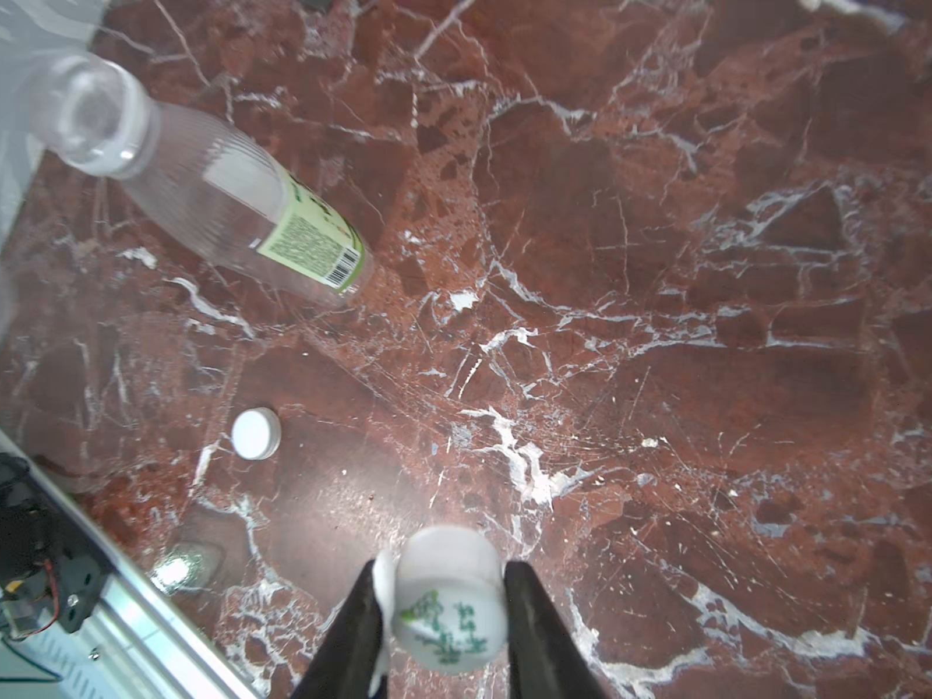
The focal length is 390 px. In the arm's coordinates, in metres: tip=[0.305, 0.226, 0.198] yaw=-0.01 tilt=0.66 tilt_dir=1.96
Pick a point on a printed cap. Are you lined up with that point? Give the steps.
Printed cap: at (445, 612)
Spot straight below the gripper: (447, 576)
Gap right in the image ≈ 0.004 m
Gap up in the image ≈ -0.001 m
Image right, in the arm's axes = (cos(yaw), sin(yaw)) = (cos(-0.01), sin(-0.01)) = (1.000, -0.010)
Image up, in the arm's axes = (-sin(yaw), cos(yaw)) = (0.010, 1.000)
Move = gap right · image right + gap up · image up = 0.004 · (1.000, -0.010) + (-0.001) · (0.010, 1.000) = (0.004, -0.001) m
New position = tip + move = (0.305, 0.226) + (0.004, -0.001) = (0.309, 0.225) m
Length of the move = √(0.004² + (-0.001)²) = 0.004 m
Lined up (within 0.02 m)? 0.004 < 0.02, so yes
